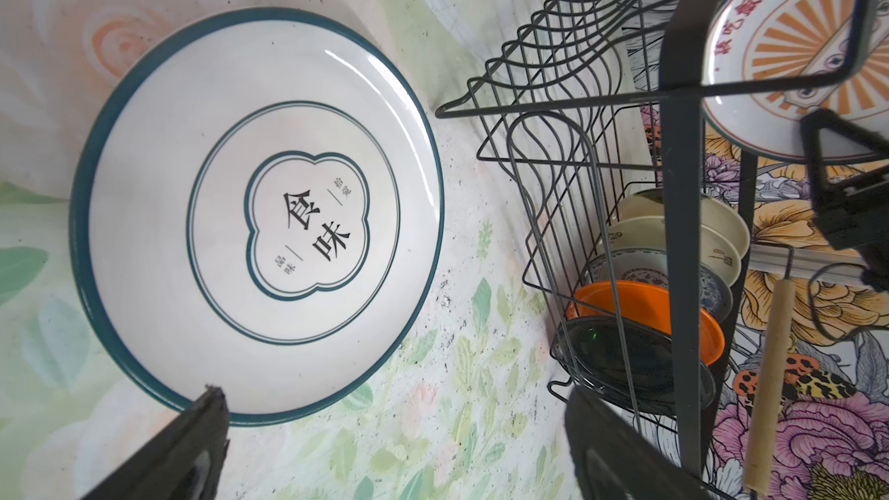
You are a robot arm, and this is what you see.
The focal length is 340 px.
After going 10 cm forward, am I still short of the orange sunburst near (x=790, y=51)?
yes
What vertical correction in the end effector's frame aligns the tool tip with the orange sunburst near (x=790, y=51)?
7.2 cm up
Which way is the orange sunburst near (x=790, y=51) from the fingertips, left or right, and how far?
32.6 cm right
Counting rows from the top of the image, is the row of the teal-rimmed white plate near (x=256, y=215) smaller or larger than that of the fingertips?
smaller
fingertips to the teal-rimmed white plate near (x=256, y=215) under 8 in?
yes
